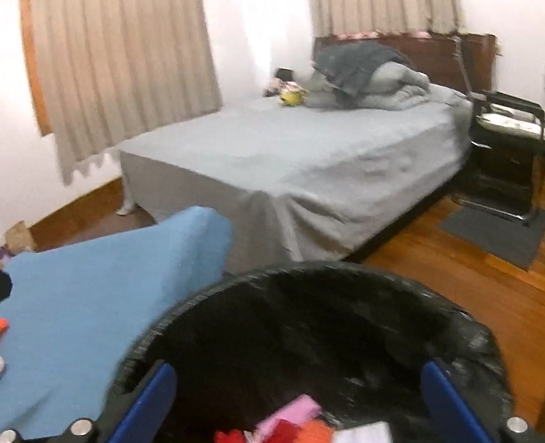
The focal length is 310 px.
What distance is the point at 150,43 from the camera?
221.0cm

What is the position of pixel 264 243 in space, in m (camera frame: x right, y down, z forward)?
(-0.021, 0.061, 0.848)

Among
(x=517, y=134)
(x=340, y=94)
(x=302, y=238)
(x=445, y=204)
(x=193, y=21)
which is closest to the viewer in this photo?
(x=302, y=238)

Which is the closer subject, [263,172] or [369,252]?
[263,172]

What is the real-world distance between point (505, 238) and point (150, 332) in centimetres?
146.5

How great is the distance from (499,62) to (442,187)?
125.5cm

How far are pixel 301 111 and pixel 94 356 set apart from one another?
1738 millimetres

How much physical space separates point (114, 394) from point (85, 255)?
378 millimetres

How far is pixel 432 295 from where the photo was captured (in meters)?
0.261

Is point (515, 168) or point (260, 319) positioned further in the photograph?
point (515, 168)

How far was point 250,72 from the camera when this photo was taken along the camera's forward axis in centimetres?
304.7

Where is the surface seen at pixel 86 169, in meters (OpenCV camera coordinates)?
(-1.583, -0.503, 2.266)

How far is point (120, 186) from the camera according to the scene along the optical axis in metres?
2.478

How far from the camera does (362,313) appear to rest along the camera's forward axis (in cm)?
32.0

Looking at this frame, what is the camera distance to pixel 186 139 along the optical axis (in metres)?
1.514

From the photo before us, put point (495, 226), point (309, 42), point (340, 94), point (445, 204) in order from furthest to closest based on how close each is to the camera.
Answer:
point (309, 42)
point (340, 94)
point (445, 204)
point (495, 226)

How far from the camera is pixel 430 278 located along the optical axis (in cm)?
100.9

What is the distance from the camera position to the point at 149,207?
5.985 ft

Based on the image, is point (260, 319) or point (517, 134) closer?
point (260, 319)

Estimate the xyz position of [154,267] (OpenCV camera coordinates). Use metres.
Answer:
(-0.176, 0.063, 0.430)

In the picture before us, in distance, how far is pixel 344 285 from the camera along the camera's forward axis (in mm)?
329

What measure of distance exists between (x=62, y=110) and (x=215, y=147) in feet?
5.705

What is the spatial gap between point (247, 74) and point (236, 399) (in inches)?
128.37
